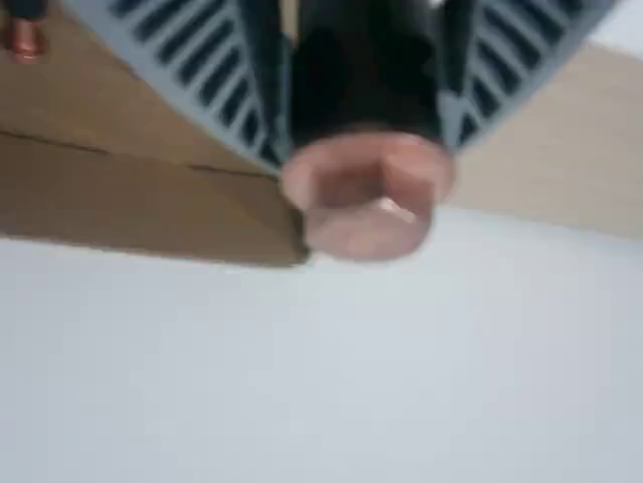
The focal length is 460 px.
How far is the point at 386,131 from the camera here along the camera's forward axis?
103mm

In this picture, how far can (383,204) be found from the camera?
10.2 cm

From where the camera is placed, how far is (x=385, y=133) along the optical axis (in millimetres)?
103

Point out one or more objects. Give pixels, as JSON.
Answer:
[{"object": "black sleeve", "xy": [365, 75]}]
